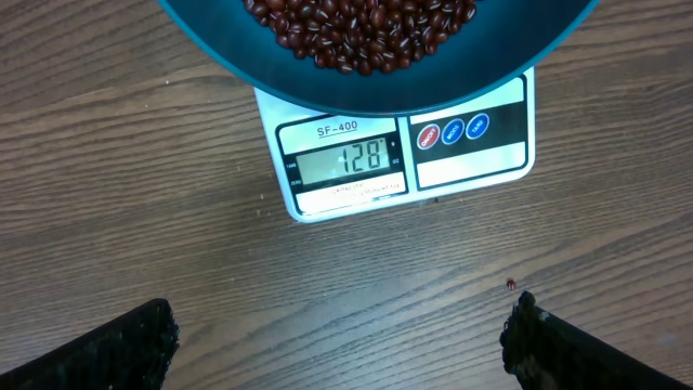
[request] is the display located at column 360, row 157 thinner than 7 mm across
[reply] no
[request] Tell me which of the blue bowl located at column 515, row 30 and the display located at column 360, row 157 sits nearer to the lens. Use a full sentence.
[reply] Of the blue bowl located at column 515, row 30 and the display located at column 360, row 157, the lower depth value goes to the blue bowl.
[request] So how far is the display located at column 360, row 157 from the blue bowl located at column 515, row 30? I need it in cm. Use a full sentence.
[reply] A straight line from the display located at column 360, row 157 to the blue bowl located at column 515, row 30 would be 10 cm long.
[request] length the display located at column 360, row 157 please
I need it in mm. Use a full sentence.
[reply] The true length of the display located at column 360, row 157, not its pixel size, is 52 mm.
